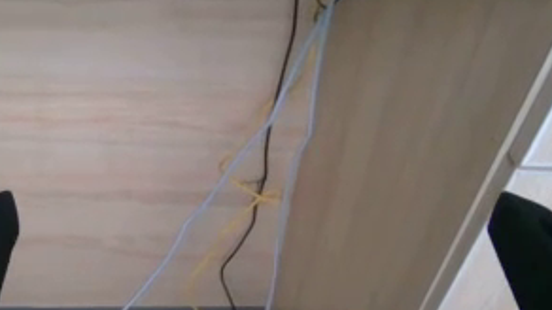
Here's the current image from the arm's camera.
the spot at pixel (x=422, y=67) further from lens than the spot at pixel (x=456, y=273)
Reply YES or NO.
YES

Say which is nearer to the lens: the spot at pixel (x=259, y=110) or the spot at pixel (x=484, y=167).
the spot at pixel (x=484, y=167)

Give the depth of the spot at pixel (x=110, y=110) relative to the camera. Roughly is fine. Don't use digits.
eighty-seven centimetres

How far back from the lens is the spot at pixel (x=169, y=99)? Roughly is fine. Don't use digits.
eighty-seven centimetres

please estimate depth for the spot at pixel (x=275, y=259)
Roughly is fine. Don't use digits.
one hundred eight centimetres

